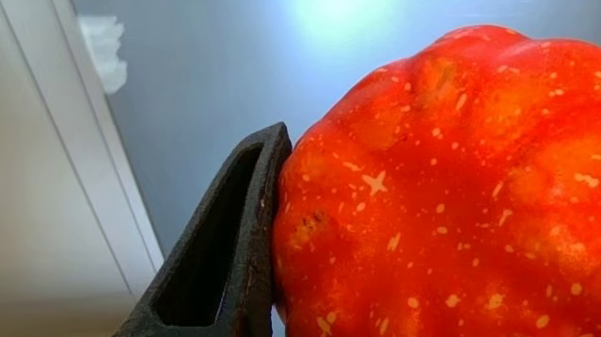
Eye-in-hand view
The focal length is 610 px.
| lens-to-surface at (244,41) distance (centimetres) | 67.9 |
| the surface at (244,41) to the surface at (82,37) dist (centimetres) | 15.6 |
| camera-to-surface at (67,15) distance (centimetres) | 64.3 |
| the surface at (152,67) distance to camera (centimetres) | 69.5 |
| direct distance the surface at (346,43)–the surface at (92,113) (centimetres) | 35.1 |
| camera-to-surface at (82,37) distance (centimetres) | 66.2 |
